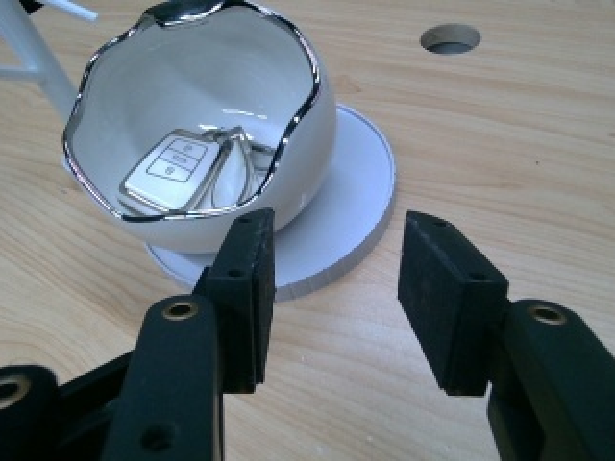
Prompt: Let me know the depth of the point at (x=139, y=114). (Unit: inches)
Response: 9.8 inches

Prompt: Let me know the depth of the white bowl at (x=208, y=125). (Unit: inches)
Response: 10.5 inches

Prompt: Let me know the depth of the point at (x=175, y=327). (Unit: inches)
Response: 2.6 inches

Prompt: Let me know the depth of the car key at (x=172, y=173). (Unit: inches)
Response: 9.4 inches

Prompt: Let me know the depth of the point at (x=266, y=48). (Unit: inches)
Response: 8.7 inches

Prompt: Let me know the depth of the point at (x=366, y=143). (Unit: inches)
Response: 10.9 inches

